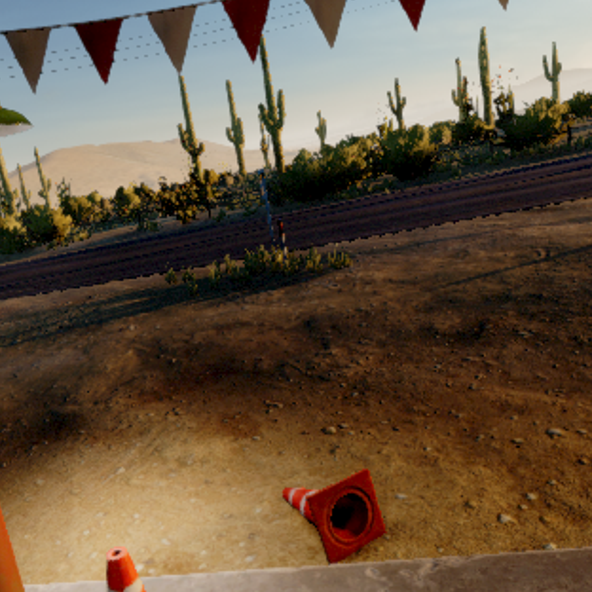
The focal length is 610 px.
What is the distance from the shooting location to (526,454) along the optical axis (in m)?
4.37

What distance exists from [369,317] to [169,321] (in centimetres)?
305

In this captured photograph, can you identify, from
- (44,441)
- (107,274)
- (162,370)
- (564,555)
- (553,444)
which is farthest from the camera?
(107,274)

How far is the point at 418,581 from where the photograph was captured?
9.88 ft

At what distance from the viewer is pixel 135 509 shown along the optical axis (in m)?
4.16

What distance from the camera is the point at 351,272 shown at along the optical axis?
993 centimetres

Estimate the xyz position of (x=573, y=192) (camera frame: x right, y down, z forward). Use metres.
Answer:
(5.47, -2.04, 13.50)

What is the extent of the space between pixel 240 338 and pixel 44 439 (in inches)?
110

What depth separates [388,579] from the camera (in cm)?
304

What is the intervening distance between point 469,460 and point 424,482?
42cm

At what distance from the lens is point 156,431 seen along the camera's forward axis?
5262 millimetres

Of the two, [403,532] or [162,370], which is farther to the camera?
[162,370]

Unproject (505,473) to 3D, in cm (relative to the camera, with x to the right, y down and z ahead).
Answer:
(132, 117, 417)

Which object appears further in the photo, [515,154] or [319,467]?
[515,154]

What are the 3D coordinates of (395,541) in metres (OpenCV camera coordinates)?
(0.55, 1.43, 3.58)

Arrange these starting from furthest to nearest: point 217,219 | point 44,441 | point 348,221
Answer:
1. point 217,219
2. point 348,221
3. point 44,441

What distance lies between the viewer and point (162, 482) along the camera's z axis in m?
4.46

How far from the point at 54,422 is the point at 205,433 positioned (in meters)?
1.77

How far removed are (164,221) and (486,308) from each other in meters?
21.7

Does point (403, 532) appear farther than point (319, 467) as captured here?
No

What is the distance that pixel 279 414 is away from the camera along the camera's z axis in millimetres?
5371

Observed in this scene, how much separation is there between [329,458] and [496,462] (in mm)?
1117

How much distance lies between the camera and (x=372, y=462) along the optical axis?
14.5 feet
